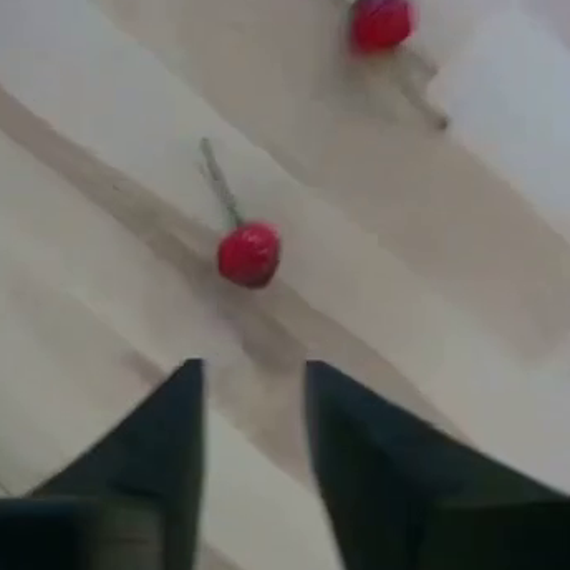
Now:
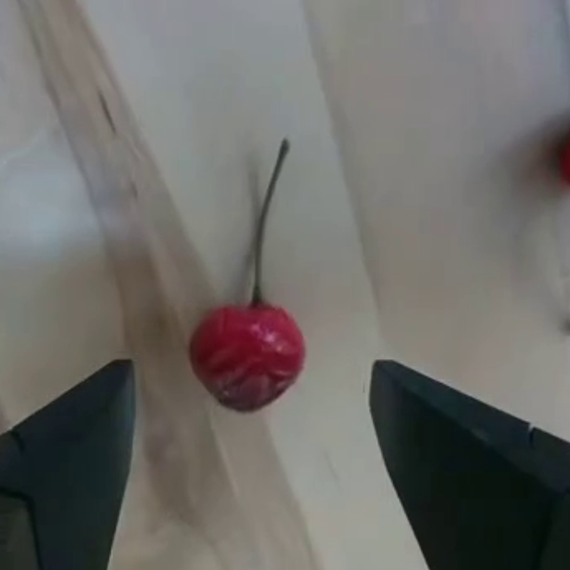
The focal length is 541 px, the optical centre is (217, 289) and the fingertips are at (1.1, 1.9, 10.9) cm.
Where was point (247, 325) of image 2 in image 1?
[239, 239]
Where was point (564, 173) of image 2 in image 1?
[358, 49]
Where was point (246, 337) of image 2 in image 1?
[243, 247]
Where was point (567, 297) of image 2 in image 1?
[425, 109]
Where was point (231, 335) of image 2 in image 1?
[236, 250]
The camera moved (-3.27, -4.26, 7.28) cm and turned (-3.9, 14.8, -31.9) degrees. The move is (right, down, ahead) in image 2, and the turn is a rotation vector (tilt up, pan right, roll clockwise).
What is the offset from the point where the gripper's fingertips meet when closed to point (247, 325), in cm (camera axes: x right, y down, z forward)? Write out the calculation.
Match in image 1: (239, 239)
Lens distortion: small
Corrected for the turn = (239, 239) rotated by (3.9, -14.8, 31.9) degrees = (139, 183)
Parallax in y = 183 - 325 = -142 px
Pixels from centre = 183 - 289 = -106 px
Depth = (focal length · move down - pixels from centre · move ahead) / parallax = (541 · (-4.26) - (-106) · 7.28) / (-142) = (-2304.66 - (-771.68)) / (-142) = -1532.98 / (-142) = 10.8 cm
Right of the camera = (x - centre x) · depth / focal length = (247 - 217) · 10.8 / 541 = 0.6 cm
Down from the camera = (y - centre y) · depth / focal length = (325 - 289) · 10.8 / 541 = 0.7 cm
Offset = (right, down, depth) - fingertips = (0.6, 0.7, 10.8) - (1.1, 1.9, 10.9) = (-0.5, -1.2, -0.1) cm
Would the fingertips close on that exact spot? maybe
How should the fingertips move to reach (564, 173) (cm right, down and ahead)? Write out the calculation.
Match in image 1: (358, 49)
Lens distortion: small
Corrected for the turn = (358, 49) rotated by (3.9, -14.8, 31.9) degrees = (334, 93)
Parallax in x = 334 - 564 = -230 px
Pixels from centre = 334 - 217 = 117 px
Depth = (focal length · move right - pixels from centre · move ahead) / parallax = (541 · (-3.27) - 117 · 7.28) / (-230) = (-1769.07 - 851.76) / (-230) = -2620.83 / (-230) = 11.4 cm
Right of the camera = (x - centre x) · depth / focal length = (564 - 217) · 11.4 / 541 = 7.3 cm
Down from the camera = (y - centre y) · depth / focal length = (173 - 289) · 11.4 / 541 = -2.4 cm
Offset = (right, down, depth) - fingertips = (7.3, -2.4, 11.4) - (1.1, 1.9, 10.9) = (6.2, -4.3, 0.5) cm
Would the fingertips close on that exact spot? no
